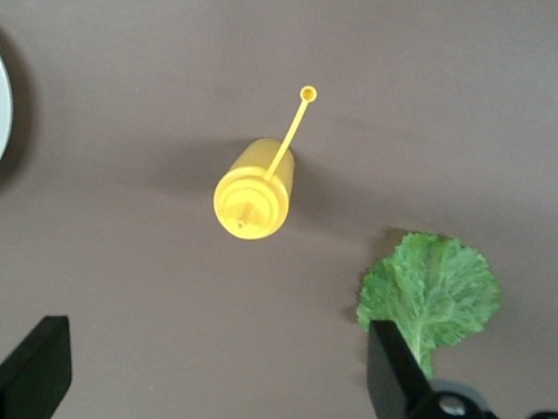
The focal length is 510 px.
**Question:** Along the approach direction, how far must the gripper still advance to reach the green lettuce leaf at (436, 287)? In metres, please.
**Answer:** ~0.268 metres

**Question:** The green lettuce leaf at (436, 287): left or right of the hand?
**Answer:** right

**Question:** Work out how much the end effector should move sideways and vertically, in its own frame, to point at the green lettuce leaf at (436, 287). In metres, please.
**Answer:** 0.169 metres right / 0.096 metres down

